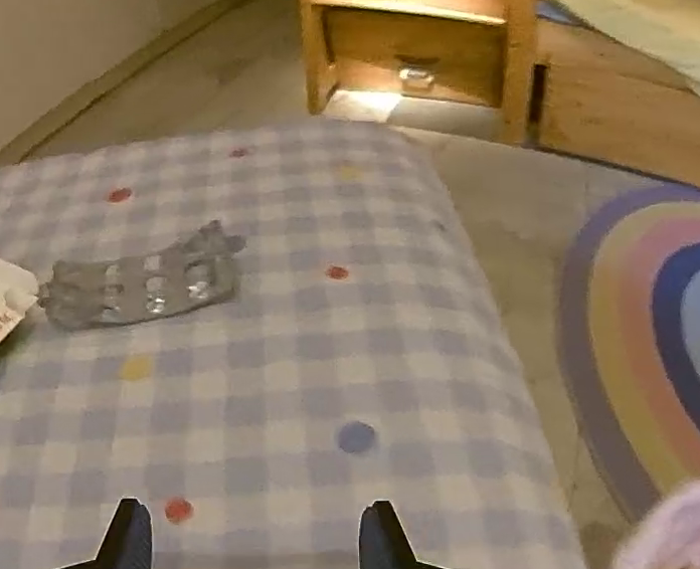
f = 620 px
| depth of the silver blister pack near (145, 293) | 29.3 cm. |
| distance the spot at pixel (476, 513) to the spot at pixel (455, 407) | 4.8 cm. |
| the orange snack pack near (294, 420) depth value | Can't see any orange snack pack. |
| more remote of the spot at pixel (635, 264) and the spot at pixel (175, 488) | The spot at pixel (635, 264). |
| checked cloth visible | True. |
